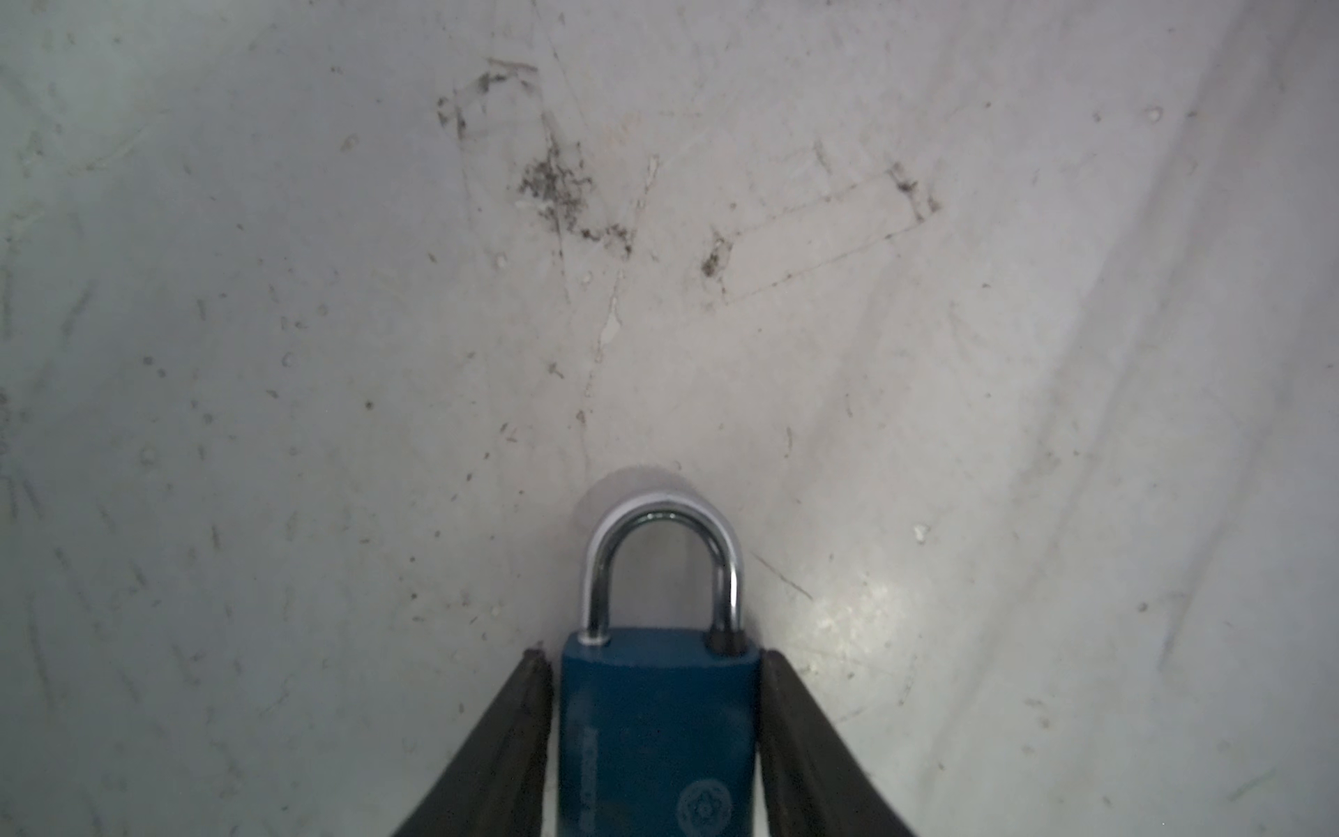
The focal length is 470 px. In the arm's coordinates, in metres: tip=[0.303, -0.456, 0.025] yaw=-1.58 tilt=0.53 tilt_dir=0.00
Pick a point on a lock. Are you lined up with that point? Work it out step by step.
Lock: pixel (656, 731)
Where the gripper would land: (653, 684)
Error right in the image ≈ 0.001 m
Error up in the image ≈ -0.003 m
Image right, in the arm's axes = (cos(yaw), sin(yaw)) = (cos(-1.58), sin(-1.58)) = (-0.009, -1.000)
Image up, in the arm's axes = (-sin(yaw), cos(yaw)) = (1.000, -0.009)
Move = error right × image right + error up × image up = 0.001 × (-0.009, -1.000) + (-0.003) × (1.000, -0.009) = (-0.003, -0.001) m
New position = tip + move = (0.303, -0.456) + (-0.003, -0.001) = (0.300, -0.457) m
Distance to move = √((-0.003)² + (-0.001)²) = 0.003 m
Lined up (within 0.02 m)? 0.003 < 0.02, so yes
